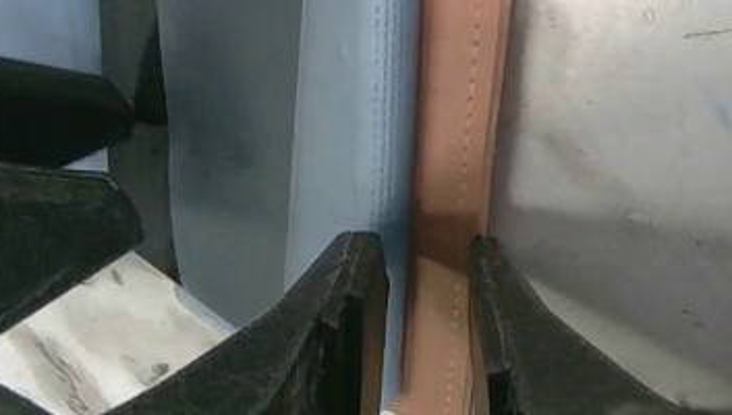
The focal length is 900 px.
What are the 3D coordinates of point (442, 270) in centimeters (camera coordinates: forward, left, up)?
(15.5, -1.4, -1.1)

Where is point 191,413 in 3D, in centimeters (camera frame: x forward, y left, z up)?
(7.8, 1.4, -1.7)

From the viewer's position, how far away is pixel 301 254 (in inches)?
6.56

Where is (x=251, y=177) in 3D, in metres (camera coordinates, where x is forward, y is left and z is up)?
(0.167, 0.020, 0.006)

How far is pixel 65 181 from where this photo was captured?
0.485 feet

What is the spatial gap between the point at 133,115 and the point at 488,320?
4.13 inches

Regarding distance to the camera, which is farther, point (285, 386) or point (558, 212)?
point (558, 212)

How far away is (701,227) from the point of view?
127 mm

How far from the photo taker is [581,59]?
0.13 meters

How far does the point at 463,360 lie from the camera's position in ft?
0.54

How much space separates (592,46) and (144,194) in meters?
0.10

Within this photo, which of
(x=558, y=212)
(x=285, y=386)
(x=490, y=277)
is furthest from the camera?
(x=558, y=212)

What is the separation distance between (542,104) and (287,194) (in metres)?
0.05

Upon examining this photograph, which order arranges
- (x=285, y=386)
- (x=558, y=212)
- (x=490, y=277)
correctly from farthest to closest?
(x=558, y=212) > (x=490, y=277) > (x=285, y=386)

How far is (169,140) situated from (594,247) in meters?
0.09

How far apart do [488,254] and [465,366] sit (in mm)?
43

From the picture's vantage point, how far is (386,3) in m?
0.13

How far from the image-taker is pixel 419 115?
0.471 feet

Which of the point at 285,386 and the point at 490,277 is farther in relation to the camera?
the point at 490,277

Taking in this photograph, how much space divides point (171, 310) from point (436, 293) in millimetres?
94

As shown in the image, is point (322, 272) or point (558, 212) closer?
point (322, 272)

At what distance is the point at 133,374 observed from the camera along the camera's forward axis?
258 mm

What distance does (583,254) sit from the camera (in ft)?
0.47
